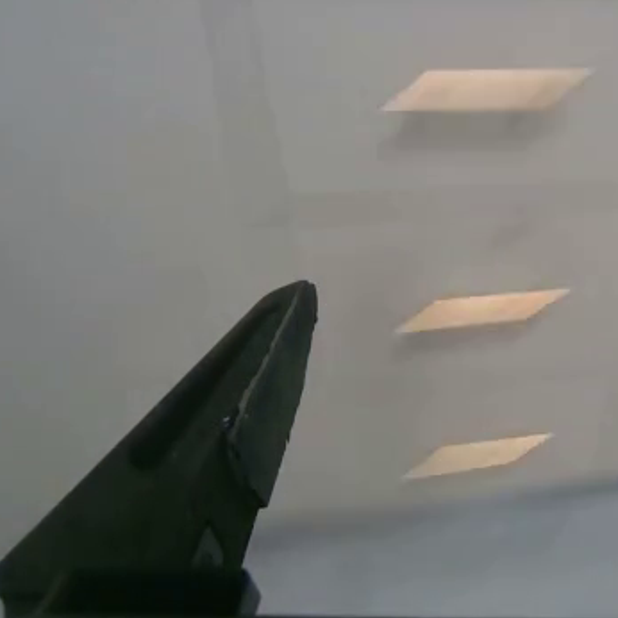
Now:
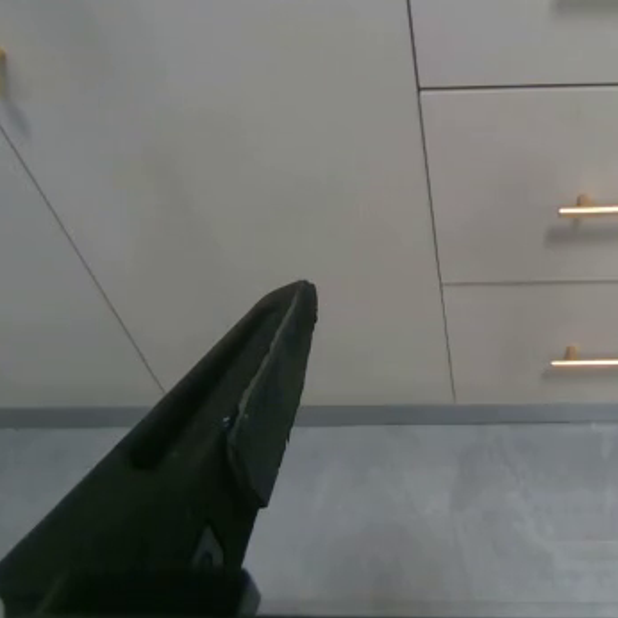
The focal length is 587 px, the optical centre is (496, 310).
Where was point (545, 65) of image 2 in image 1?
[390, 185]
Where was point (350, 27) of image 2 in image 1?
[197, 153]
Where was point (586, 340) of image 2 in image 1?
[451, 432]
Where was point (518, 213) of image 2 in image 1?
[375, 317]
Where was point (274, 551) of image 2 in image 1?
out of view
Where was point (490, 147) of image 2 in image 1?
[343, 258]
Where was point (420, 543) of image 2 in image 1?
out of view
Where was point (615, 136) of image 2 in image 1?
[459, 244]
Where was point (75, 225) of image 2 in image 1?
out of view
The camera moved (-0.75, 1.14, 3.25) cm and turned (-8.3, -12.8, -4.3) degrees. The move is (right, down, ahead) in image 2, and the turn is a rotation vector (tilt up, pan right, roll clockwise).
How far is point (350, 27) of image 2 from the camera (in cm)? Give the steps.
In image 1: (197, 153)
Lens distortion: small
Without the rotation = (197, 153) rotated by (8.3, 12.8, 4.3) degrees = (352, 58)
Disparity in y = 58 - 27 = 31 px
Pixels from centre = 58 - 310 = -252 px
Depth = (focal length * move down - pixels from centre * move ahead) / disparity = (587 * 1.14 - (-252) * 3.25) / 31 = (669.18 - (-819)) / 31 = 1488.18 / 31 = 48.0 cm
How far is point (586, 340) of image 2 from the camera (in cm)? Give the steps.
In image 1: (451, 432)
Lens distortion: small
Without the rotation = (451, 432) rotated by (8.3, 12.8, 4.3) degrees = (577, 347)
Disparity in x = 577 - 586 = -9 px, too small to triangulate
Depth by eye: about 73.5 cm
